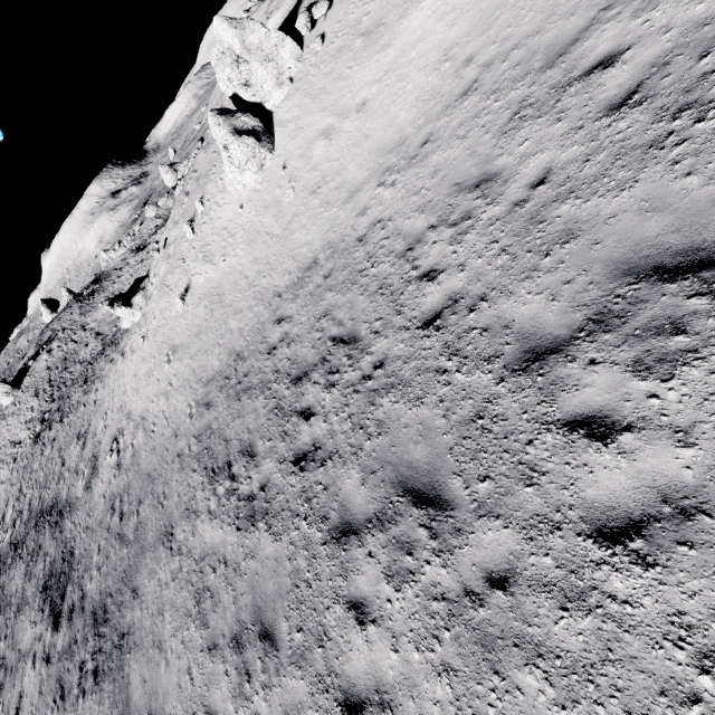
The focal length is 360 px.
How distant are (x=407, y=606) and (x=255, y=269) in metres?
12.3

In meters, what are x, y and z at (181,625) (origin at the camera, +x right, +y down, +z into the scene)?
(-4.18, 6.35, 8.48)

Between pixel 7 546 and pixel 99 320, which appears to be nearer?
pixel 7 546

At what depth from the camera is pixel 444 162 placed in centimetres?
800

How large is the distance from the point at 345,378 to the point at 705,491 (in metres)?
5.79

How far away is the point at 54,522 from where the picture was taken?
66.5ft

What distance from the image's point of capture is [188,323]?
16.4 meters

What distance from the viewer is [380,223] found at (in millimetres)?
9164

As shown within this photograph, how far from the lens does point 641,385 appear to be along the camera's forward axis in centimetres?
373

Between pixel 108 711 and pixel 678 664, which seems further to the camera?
pixel 108 711

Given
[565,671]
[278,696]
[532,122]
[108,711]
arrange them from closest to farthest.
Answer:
[565,671]
[278,696]
[532,122]
[108,711]

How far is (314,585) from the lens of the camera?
20.1ft

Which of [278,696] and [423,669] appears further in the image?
[278,696]

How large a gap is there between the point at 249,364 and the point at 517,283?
8651 millimetres

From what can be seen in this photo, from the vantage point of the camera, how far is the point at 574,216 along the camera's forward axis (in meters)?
5.11

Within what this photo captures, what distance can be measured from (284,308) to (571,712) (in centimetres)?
1040

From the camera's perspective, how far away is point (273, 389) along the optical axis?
9.92 metres

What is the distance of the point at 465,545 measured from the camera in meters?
4.49

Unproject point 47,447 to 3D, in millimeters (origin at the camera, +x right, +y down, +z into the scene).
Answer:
(-25975, 7535, 29953)

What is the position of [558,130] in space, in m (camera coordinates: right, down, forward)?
(3.32, -3.76, 5.91)

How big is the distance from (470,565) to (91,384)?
3515cm

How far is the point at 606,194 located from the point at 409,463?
4.72 meters

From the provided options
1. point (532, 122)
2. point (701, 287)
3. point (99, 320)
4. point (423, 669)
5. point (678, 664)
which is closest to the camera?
point (678, 664)
